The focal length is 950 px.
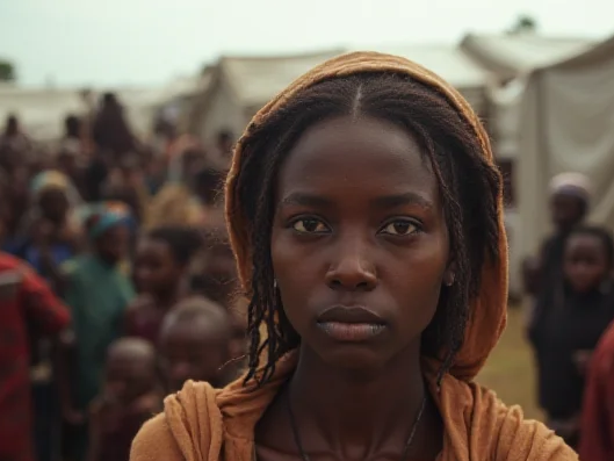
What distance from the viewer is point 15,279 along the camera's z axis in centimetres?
456

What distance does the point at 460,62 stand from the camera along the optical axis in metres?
13.5

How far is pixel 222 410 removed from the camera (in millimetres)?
1438

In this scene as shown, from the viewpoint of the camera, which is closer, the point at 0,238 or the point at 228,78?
the point at 0,238

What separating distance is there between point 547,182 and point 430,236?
7.81 m

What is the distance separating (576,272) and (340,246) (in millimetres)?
3486

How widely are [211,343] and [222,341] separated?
0.16 feet

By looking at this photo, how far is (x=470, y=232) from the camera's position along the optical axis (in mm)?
1447

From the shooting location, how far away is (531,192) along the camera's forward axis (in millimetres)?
9126

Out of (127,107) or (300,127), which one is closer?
(300,127)

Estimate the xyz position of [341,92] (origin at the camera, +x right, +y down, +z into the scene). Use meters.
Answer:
(0.05, -0.20, 1.35)

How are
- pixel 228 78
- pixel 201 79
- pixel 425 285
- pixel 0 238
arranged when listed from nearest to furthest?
pixel 425 285
pixel 0 238
pixel 228 78
pixel 201 79

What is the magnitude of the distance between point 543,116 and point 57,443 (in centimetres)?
513

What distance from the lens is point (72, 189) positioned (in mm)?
8351

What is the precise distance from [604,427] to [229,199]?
7.80 feet

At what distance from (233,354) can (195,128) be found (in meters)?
13.0

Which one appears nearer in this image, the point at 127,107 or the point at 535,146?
the point at 535,146

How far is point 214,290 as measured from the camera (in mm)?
4509

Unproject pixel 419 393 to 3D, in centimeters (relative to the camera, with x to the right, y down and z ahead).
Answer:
(17, 25, 145)

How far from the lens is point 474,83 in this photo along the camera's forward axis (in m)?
12.3

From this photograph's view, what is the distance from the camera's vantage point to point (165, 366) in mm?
3601

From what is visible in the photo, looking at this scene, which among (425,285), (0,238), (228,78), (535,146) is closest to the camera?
(425,285)

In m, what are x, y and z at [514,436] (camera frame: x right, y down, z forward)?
(0.30, 0.30, 1.37)
